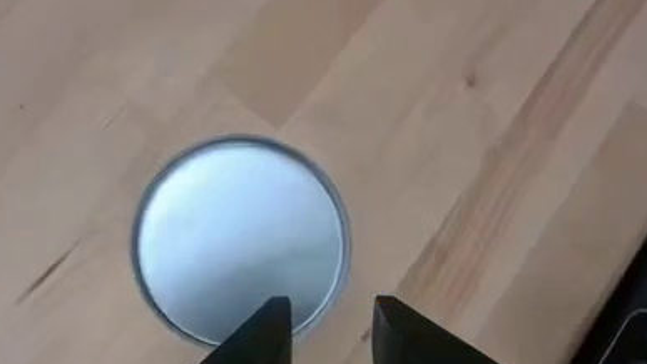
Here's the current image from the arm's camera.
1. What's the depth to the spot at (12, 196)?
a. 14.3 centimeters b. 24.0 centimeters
b. 24.0 centimeters
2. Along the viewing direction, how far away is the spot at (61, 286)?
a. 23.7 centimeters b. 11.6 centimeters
a. 23.7 centimeters
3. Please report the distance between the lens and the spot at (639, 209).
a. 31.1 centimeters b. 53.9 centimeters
a. 31.1 centimeters
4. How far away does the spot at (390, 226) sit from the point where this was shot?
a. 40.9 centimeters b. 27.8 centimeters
b. 27.8 centimeters
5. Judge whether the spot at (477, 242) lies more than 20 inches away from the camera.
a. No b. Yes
a. No
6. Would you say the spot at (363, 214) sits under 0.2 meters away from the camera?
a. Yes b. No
b. No
